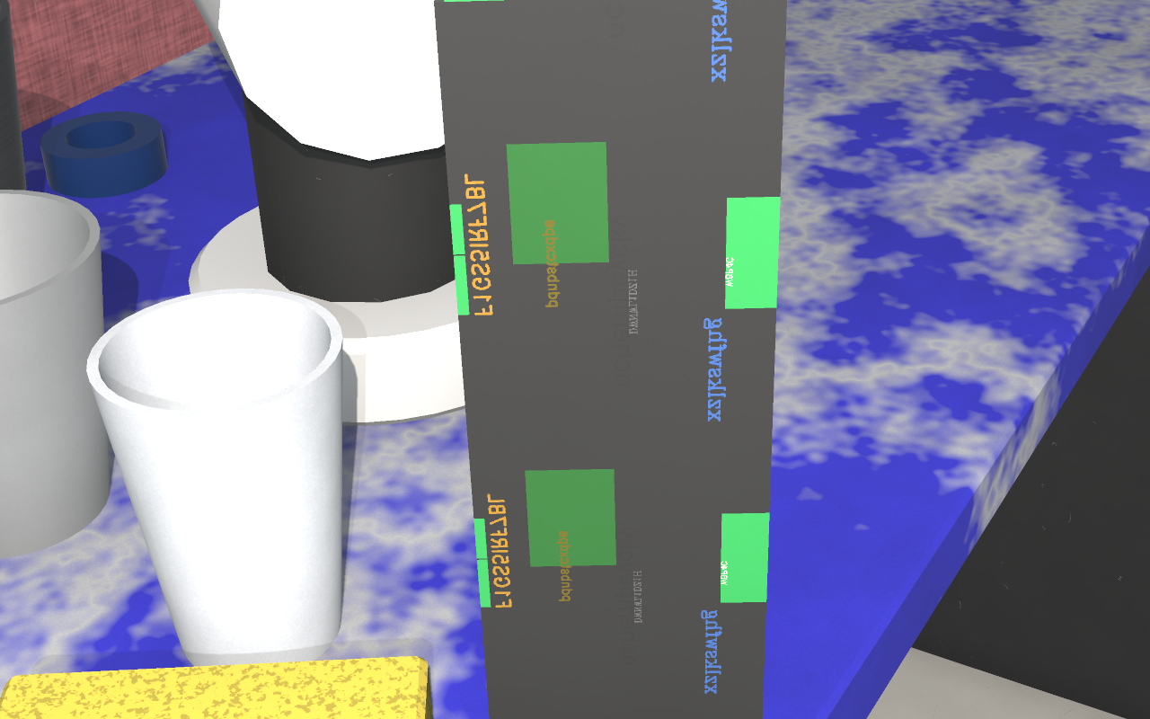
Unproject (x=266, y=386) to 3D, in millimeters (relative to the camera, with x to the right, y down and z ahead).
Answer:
(-88, 8, 478)

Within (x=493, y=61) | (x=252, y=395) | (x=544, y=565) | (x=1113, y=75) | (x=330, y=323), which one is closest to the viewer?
(x=493, y=61)

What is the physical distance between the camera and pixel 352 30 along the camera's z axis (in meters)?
0.515

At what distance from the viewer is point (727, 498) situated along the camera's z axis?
0.398 m

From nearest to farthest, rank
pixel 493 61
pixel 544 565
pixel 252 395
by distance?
1. pixel 493 61
2. pixel 544 565
3. pixel 252 395

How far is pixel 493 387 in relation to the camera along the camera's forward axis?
0.383 metres

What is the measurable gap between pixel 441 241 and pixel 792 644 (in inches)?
7.73

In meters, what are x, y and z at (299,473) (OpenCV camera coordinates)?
(-0.072, 0.030, 0.436)

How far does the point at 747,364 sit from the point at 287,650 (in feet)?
0.551

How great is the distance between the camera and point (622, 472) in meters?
0.394

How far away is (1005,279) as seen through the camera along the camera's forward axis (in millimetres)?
657

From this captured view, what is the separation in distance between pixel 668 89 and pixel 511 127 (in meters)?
0.034

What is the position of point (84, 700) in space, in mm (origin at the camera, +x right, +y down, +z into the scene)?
(-125, 87, 428)

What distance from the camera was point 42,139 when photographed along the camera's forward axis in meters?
0.759

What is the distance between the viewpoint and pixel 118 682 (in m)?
0.433

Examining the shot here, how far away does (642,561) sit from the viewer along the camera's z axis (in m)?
0.408

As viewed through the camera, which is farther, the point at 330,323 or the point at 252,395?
the point at 252,395

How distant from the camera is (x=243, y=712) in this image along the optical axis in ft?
1.386

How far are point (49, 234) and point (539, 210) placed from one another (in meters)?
0.237

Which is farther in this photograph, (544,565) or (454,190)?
(544,565)

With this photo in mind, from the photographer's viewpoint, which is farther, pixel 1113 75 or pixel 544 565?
pixel 1113 75

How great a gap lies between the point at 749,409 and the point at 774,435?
185mm

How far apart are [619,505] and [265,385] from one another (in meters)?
0.129
